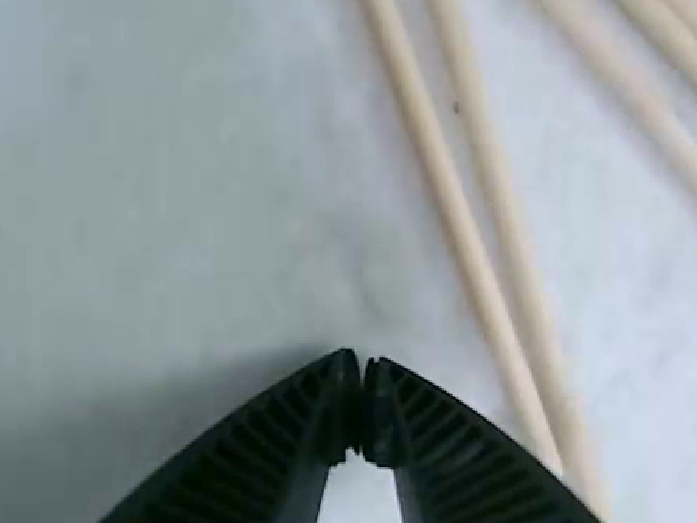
What's the depth to the spot at pixel 531,103? Roughly is fine.
Answer:
5 inches.
how far away is the spot at pixel 336,323 from the camera in this shot
Roughly is fine.
Answer:
5 inches.
Need depth of the spot at pixel 461,112 from the camera. Roughly is fine.
Answer:
5 inches.
